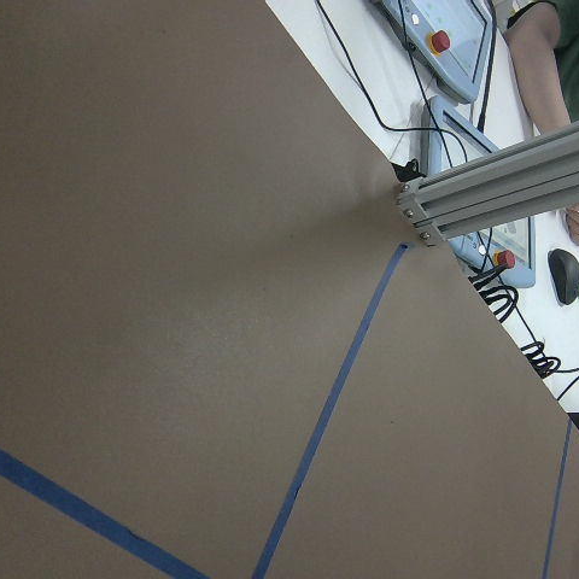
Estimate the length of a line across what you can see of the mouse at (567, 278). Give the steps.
Real size ≈ 10.2 cm
Opposite edges: (559, 249), (574, 300)
Size in pixels = √((574 - 559)² + (300 - 249)²) = 53 px
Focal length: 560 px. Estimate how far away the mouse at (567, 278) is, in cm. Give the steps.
Distance = focal length · real size / size in pixels = 560 · 10.2 / 53 = 107.8 cm
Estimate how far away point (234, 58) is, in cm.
44.3
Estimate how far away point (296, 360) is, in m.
0.434
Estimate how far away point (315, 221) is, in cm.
47.6
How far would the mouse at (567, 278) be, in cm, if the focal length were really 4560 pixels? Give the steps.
Distance = focal length · real size / size in pixels = 4560 · 10.2 / 53 = 877.6 cm
